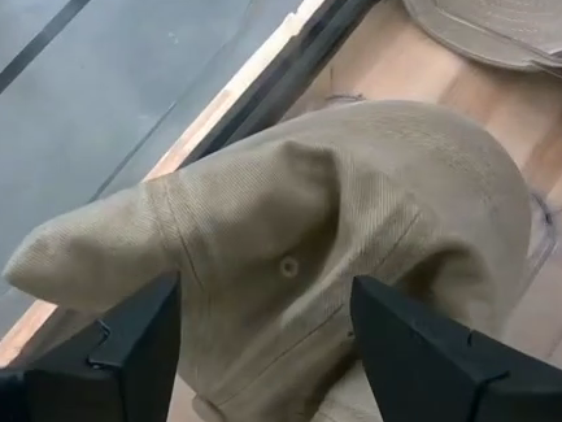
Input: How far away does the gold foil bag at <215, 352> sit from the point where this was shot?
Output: not found
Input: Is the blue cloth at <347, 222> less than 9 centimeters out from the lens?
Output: not in this picture
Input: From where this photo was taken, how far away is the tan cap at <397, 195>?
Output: roughly 12.2 centimeters
